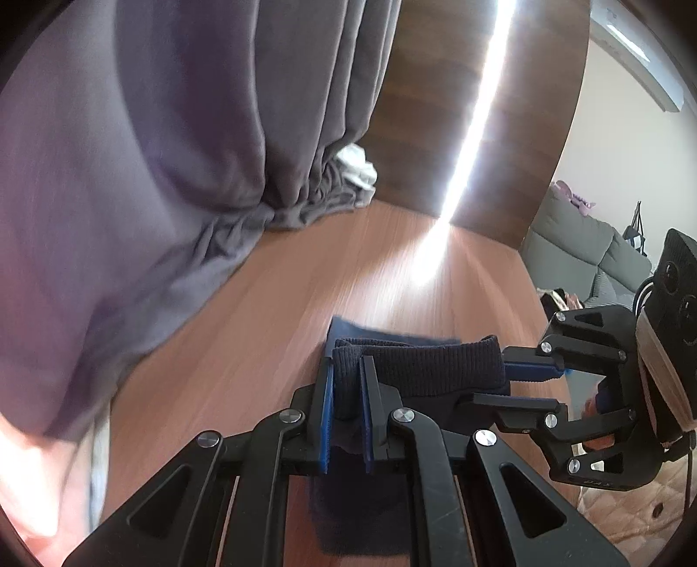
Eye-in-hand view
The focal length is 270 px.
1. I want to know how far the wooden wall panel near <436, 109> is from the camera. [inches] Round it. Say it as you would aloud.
twenty inches
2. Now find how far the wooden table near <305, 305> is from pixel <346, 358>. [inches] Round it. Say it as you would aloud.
ten inches
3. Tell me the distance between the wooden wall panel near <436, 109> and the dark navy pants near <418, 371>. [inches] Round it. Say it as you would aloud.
twenty-six inches
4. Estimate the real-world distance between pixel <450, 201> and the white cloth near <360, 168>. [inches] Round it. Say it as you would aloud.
ten inches
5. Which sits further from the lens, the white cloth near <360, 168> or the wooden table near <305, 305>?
the white cloth
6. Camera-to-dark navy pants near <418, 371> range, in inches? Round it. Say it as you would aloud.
five inches
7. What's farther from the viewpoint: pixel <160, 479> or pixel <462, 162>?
pixel <462, 162>
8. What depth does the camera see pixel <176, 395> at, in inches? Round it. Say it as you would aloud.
ten inches
